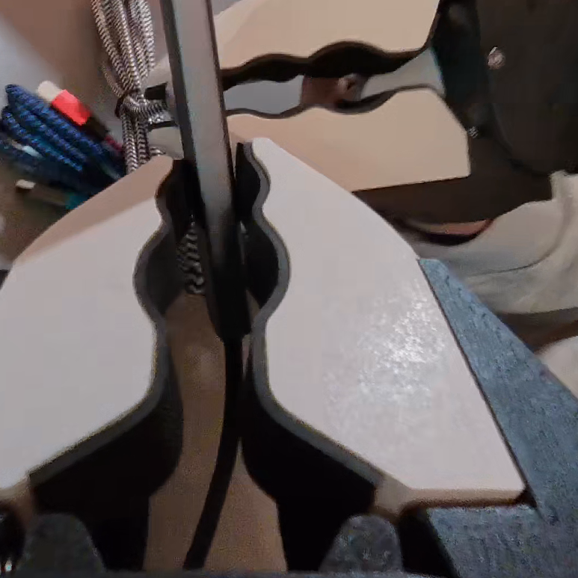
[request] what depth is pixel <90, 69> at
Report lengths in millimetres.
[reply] 225
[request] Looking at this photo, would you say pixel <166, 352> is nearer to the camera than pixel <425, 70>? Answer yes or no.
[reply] yes
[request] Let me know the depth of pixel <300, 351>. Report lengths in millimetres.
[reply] 82
